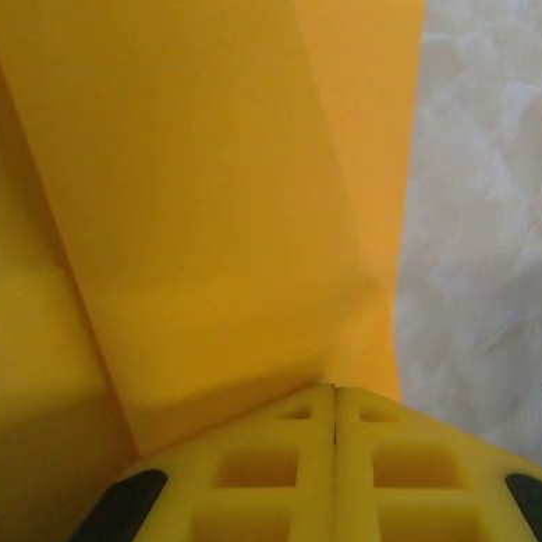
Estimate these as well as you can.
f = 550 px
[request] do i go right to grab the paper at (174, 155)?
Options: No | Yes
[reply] No
